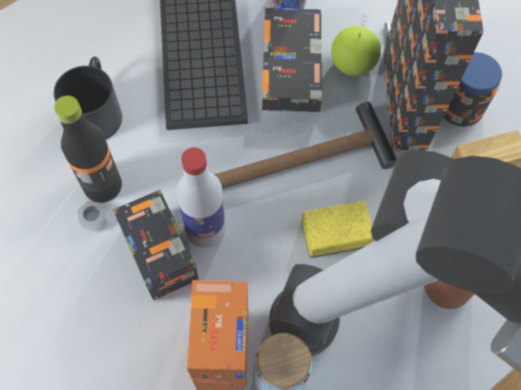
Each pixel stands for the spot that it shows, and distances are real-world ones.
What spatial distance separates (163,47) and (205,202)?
37.9 cm

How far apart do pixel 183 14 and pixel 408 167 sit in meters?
0.672

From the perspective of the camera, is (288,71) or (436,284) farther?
(288,71)

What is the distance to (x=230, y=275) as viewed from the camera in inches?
40.50

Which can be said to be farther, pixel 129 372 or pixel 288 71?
pixel 288 71

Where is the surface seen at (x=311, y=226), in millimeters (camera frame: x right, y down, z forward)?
(73, 45, 1022)

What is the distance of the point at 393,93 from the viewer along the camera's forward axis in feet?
3.615

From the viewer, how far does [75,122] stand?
2.914 ft

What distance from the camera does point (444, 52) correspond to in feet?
2.878

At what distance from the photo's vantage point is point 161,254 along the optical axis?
0.959m

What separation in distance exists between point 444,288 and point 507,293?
1.007ft

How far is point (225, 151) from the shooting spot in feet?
3.648

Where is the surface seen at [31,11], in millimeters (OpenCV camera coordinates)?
(-395, -316, 1221)

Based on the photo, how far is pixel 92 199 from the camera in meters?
1.067

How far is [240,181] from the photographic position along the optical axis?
3.520ft

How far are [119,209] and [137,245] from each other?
0.062 meters
